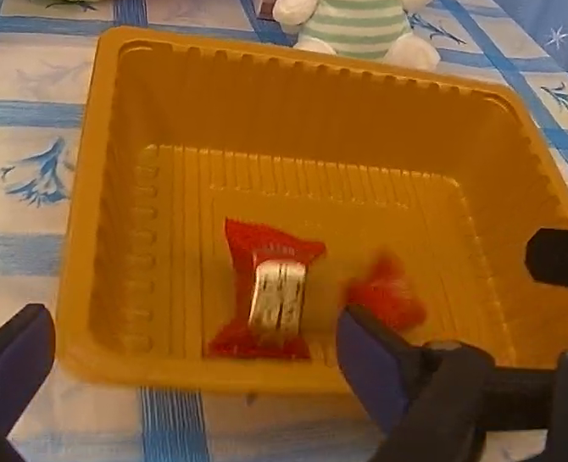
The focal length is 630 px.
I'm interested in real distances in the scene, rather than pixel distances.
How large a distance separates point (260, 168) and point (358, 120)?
0.069 metres

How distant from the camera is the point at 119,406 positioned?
272 mm

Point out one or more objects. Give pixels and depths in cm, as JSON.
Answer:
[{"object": "twist candy", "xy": [267, 293], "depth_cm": 29.1}]

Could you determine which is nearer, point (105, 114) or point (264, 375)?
point (264, 375)

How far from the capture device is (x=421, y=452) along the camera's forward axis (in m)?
0.074

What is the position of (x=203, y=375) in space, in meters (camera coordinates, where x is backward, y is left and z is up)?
(-0.222, 0.028, -0.052)

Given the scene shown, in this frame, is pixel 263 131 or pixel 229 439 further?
pixel 263 131

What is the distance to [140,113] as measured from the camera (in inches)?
14.07

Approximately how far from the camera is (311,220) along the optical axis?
14.76 inches

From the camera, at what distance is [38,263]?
30.6cm

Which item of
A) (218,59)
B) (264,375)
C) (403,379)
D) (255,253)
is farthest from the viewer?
(218,59)

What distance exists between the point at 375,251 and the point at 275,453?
0.142m

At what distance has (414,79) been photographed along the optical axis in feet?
1.255

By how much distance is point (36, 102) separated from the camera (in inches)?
15.11

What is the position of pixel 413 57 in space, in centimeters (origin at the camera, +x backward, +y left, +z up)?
(-44.5, -9.7, 12.5)

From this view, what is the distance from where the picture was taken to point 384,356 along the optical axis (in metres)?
0.115

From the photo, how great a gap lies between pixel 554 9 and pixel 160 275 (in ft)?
2.317

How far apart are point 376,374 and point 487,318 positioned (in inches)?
10.56
